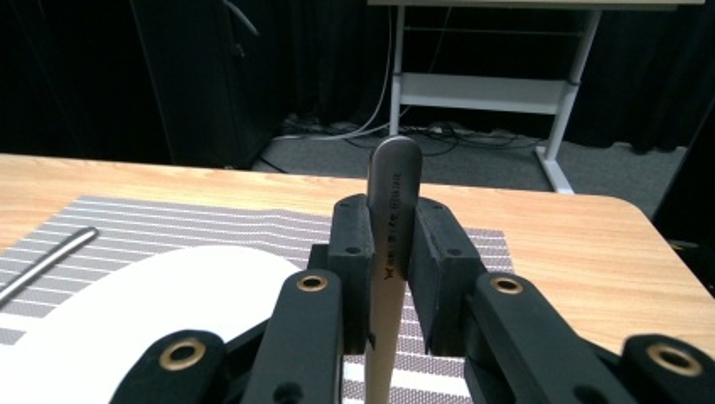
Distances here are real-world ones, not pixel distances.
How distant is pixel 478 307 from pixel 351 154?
5.746 ft

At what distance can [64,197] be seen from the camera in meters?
0.401

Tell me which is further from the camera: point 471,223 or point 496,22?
point 496,22

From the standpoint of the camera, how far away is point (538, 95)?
5.093ft

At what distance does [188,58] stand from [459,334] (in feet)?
4.817

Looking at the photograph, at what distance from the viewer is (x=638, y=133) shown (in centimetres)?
175.5

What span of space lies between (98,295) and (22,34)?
1.257 meters

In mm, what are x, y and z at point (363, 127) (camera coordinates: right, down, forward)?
(36, -405, 1985)

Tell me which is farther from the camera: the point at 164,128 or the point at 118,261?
the point at 164,128

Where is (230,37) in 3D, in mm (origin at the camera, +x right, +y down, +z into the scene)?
(-452, -588, 1304)

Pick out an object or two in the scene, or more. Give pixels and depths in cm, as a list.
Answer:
- metal cutlery handle (392, 206): 9.7 cm

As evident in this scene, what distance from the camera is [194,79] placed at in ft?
4.397

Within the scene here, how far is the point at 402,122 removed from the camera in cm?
201.9

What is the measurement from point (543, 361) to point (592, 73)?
201.0cm

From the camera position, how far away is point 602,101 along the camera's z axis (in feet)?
5.606

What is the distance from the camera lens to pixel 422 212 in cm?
9.5

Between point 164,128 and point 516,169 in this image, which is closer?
point 164,128

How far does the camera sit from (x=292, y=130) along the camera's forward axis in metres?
2.033
